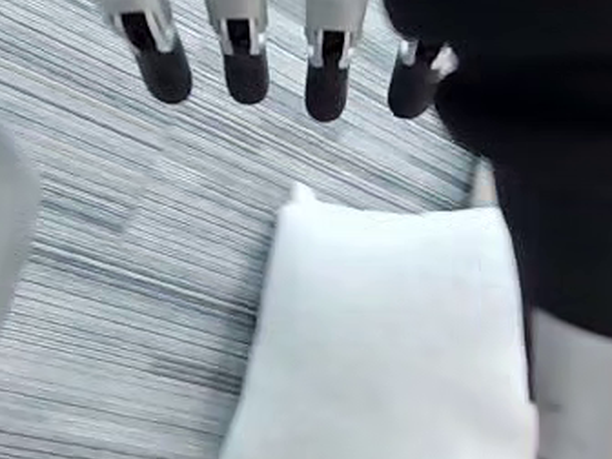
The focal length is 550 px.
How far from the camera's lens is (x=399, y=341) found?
0.475 meters

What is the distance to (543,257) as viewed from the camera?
0.203 ft

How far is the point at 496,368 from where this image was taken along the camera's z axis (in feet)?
1.309

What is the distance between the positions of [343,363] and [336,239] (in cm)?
14.1

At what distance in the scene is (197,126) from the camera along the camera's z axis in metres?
0.582

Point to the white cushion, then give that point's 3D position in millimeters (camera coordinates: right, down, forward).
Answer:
[397, 399], at (75, 139, 452)

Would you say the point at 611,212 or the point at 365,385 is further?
the point at 365,385

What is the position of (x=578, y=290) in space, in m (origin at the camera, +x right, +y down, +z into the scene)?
(0.030, 0.007, 0.060)

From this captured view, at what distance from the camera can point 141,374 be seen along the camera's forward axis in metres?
0.534

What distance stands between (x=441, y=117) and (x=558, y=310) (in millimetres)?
27

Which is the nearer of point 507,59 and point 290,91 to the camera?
point 507,59

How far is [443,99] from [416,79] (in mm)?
108

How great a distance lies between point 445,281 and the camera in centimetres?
46.4

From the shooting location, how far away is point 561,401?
0.069 metres

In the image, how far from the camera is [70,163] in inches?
20.90

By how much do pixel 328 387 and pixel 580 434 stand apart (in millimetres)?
466

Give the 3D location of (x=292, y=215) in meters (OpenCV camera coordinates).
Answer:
(-0.015, -0.015, 0.607)

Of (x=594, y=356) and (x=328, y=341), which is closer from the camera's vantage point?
(x=594, y=356)
